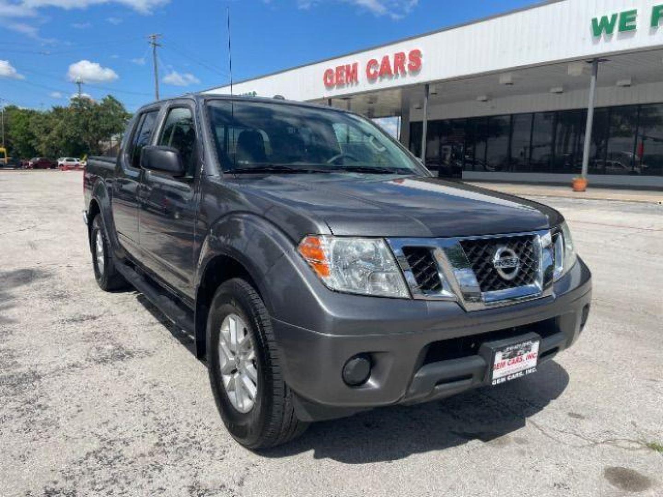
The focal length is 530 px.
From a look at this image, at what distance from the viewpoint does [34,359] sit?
3.73 m

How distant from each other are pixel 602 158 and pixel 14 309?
22838 millimetres

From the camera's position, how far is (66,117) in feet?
232

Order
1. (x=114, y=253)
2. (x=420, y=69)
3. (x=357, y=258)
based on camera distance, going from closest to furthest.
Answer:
(x=357, y=258) < (x=114, y=253) < (x=420, y=69)

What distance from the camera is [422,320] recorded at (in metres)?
2.10

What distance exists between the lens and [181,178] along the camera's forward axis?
3.29 m

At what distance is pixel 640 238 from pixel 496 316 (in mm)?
8209

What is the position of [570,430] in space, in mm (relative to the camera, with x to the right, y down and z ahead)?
(1280, 977, 2822)

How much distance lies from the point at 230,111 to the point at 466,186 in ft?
5.42

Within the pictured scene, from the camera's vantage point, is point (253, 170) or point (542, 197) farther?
point (542, 197)

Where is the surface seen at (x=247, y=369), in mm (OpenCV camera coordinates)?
(-408, 589, 2555)

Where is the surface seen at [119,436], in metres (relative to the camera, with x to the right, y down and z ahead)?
(-1.10, 0.97, 2.72)

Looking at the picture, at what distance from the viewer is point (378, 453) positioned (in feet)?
8.48

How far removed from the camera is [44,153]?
76812mm

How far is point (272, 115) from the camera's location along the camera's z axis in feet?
11.7

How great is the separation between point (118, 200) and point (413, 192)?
2.97m

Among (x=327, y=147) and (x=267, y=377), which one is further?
(x=327, y=147)

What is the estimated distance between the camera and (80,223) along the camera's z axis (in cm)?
1111

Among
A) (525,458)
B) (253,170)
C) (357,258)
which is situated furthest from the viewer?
(253,170)

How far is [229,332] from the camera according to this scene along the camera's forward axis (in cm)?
267

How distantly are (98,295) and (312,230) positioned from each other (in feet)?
13.4

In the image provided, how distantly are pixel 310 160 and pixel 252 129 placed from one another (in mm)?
419

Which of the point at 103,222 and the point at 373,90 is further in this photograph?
the point at 373,90
